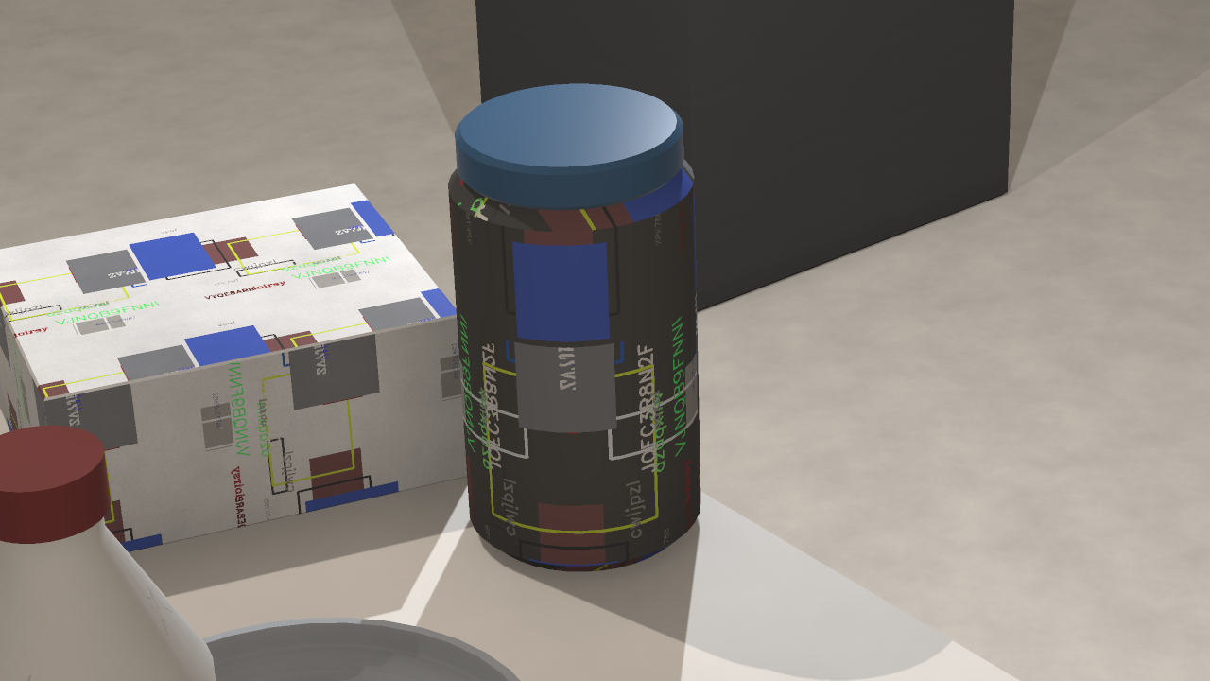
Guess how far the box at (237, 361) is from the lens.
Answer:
Approx. 0.929 m
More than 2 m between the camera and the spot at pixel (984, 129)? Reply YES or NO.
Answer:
YES
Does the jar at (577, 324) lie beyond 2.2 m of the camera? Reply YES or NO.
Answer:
NO
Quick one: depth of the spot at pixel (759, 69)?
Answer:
Approx. 2.511 m
